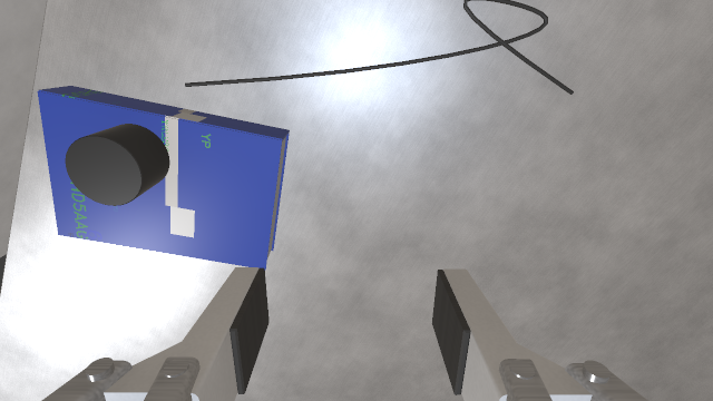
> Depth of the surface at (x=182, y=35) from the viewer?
279 millimeters
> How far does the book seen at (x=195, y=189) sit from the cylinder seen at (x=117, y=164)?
62 millimeters
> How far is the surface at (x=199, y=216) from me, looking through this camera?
305 millimeters
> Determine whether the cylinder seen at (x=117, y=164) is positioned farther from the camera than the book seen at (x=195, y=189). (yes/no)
no
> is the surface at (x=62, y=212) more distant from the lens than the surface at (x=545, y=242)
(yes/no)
no
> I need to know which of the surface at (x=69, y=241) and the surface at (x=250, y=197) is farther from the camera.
the surface at (x=69, y=241)
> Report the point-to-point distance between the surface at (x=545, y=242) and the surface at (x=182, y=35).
380 millimeters
